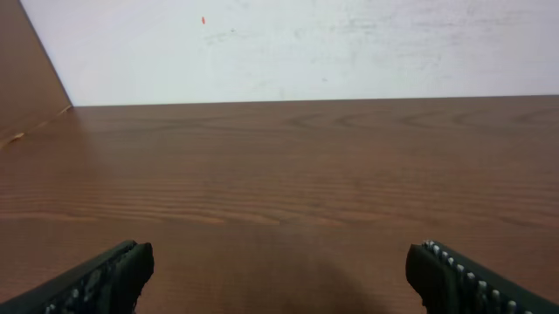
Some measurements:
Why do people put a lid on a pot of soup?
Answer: A lid keeps the heat in so the soup warms faster and stays hot.
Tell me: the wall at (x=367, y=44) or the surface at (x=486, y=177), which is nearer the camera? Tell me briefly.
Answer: Looks like the surface at (x=486, y=177).
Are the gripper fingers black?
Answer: Yes, the gripper fingers are black.
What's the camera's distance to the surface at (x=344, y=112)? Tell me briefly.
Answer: 54 centimeters from the camera.
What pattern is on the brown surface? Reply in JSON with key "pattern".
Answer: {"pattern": "wood grain"}
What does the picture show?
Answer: A brown wood-grain surface with a pale, slightly marked surface behind it, and two black gripper fingers at the bottom corners.
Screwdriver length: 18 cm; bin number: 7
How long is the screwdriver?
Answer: The screwdriver is 18 cm long.
